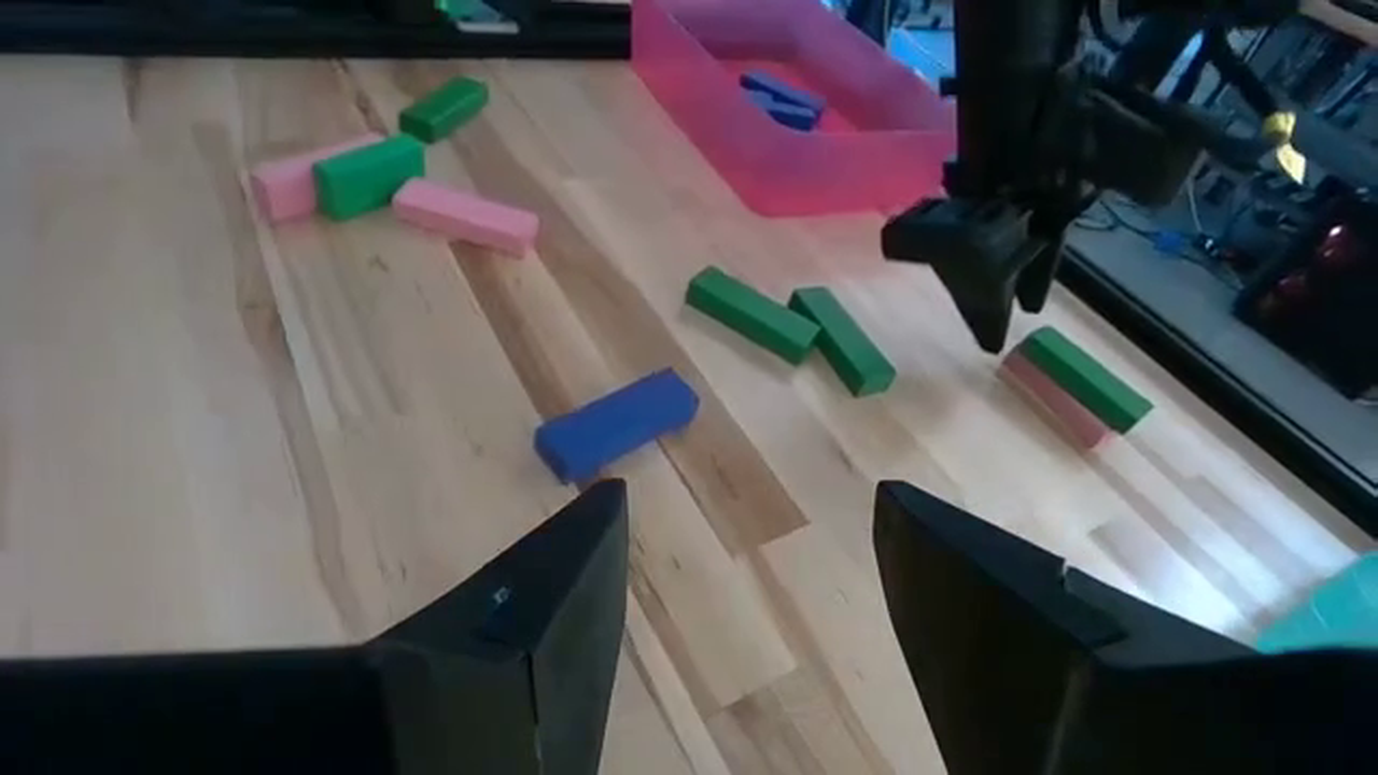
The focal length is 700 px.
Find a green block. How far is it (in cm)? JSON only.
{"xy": [720, 293], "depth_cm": 38.5}
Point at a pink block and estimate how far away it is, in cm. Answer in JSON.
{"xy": [438, 207], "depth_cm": 37.9}
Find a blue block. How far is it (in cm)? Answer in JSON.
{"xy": [642, 410], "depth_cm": 31.4}
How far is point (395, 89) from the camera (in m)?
0.480
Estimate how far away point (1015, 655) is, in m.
0.070
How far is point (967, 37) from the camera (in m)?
0.320
